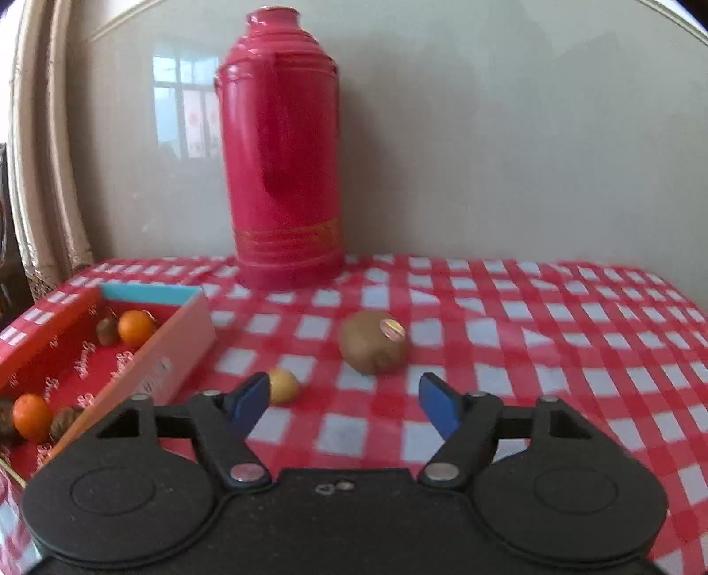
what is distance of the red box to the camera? about 25.4 cm
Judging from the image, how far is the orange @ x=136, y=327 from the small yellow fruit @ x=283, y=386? about 17.5 cm
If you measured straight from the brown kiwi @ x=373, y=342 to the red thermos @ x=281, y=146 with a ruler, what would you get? about 21.5 cm
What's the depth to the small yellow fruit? about 22.4 cm
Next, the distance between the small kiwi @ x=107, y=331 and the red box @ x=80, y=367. about 5.3 cm
